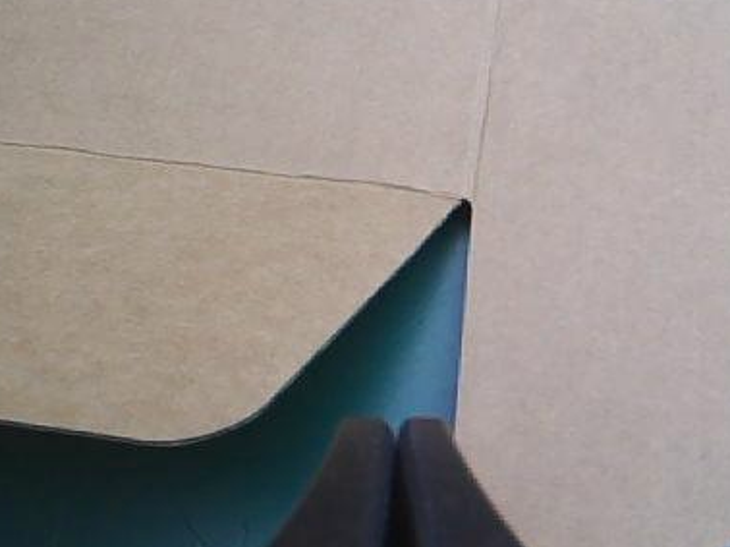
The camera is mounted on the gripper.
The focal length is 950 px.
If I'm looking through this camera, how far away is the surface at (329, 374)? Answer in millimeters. 220 millimeters
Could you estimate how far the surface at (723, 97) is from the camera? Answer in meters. 0.236 meters
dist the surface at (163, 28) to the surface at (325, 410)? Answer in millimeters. 114 millimeters
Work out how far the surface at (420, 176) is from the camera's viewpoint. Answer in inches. 9.3 inches
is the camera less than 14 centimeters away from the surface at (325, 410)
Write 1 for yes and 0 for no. 0
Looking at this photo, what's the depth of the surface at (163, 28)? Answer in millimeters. 256 millimeters
